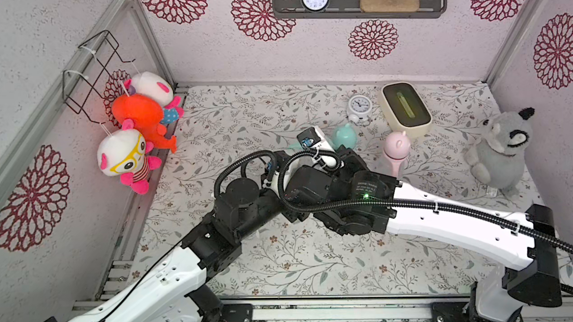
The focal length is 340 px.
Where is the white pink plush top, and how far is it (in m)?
(144, 83), 0.954 m
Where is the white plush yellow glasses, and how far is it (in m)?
(124, 153), 0.817 m
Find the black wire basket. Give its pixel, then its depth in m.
(77, 88), 0.745 m
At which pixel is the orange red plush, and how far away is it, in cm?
(143, 110), 90.9 cm
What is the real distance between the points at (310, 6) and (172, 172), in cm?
63.5
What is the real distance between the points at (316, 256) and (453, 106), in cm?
70.1
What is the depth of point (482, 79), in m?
1.281
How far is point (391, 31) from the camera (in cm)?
111.9
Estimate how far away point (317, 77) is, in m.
1.269
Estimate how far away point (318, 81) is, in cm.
127.1
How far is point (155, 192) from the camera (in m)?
0.968
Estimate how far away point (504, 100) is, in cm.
121.0
